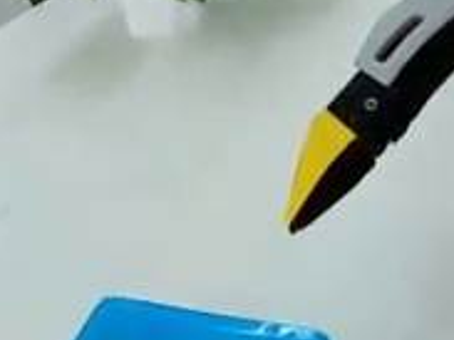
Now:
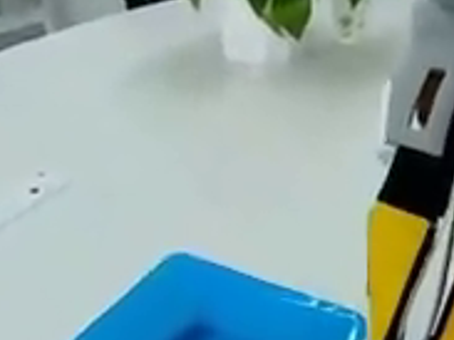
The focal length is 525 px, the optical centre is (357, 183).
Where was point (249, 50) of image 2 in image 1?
[154, 23]
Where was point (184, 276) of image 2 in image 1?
[122, 322]
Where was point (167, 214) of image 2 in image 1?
[97, 235]
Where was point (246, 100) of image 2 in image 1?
[160, 79]
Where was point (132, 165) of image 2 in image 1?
[53, 185]
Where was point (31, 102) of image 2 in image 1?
out of view
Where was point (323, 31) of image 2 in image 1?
out of view
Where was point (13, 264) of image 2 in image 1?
out of view
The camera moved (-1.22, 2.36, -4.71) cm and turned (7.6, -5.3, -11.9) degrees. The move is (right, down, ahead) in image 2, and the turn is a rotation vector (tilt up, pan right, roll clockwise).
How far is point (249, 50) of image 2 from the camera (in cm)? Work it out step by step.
Match in image 1: (154, 23)
Lens distortion: too large to triangulate
Depth by eye ≈ 78.7 cm
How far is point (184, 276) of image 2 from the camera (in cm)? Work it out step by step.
Match in image 1: (122, 322)
Lens distortion: too large to triangulate
Depth by eye ≈ 28.6 cm
